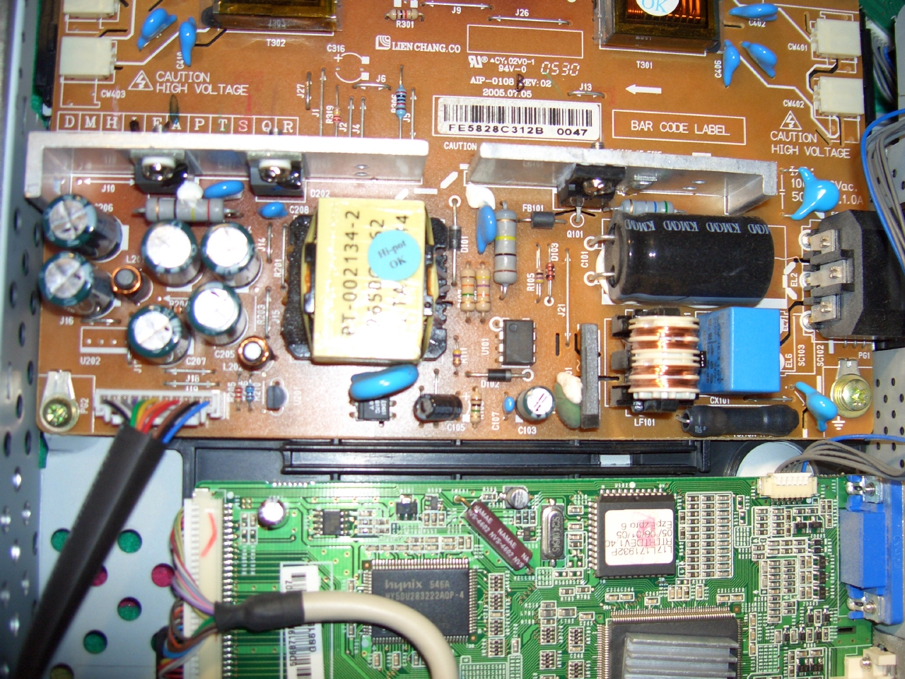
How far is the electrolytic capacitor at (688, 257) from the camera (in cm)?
20.6
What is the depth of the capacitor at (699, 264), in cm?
20.6
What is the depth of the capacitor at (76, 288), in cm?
19.6
